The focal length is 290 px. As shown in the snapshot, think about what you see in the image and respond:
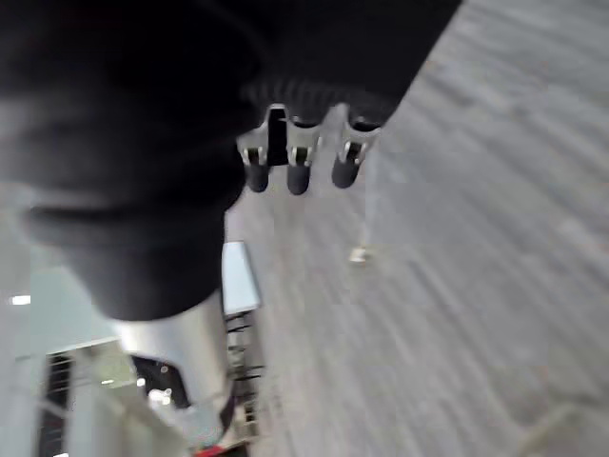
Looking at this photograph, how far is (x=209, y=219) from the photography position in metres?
0.059

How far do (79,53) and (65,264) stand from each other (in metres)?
0.038

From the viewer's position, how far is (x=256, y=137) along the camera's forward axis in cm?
12.8

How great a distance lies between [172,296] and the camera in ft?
0.314

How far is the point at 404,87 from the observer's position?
66 millimetres

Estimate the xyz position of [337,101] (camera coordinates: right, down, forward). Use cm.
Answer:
(0.9, -3.1, 6.5)

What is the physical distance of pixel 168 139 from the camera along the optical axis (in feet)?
0.155

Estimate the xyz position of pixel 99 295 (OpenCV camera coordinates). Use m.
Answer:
(-0.043, 0.012, 0.062)

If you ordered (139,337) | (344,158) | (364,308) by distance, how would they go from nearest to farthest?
1. (139,337)
2. (344,158)
3. (364,308)

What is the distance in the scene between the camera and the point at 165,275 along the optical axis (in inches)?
2.49

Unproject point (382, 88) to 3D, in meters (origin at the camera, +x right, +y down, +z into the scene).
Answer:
(0.019, -0.033, 0.063)

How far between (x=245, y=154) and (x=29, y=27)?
13.2 centimetres

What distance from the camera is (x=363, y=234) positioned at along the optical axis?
1.043 meters

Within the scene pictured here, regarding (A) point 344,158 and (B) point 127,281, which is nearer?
(B) point 127,281

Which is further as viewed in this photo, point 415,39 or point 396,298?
point 396,298

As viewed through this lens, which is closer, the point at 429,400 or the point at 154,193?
the point at 154,193

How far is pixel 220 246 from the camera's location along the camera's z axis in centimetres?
7.1

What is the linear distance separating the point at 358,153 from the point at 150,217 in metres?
0.144

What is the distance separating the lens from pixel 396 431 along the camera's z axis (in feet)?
3.126

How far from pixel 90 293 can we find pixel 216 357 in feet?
0.240

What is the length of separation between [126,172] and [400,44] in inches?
2.19

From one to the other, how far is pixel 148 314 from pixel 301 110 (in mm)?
81

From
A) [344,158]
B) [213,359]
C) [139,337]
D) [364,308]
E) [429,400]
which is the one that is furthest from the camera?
[364,308]
